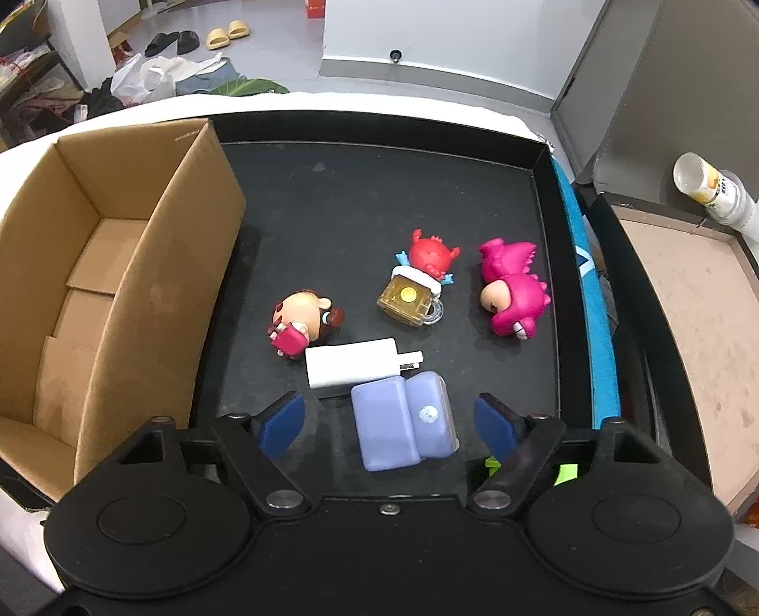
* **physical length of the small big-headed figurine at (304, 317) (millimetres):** 41
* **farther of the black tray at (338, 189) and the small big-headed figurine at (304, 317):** black tray
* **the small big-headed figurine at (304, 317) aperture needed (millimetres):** 29
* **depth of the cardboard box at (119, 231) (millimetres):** 223
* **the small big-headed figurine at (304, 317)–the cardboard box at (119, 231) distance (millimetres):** 192
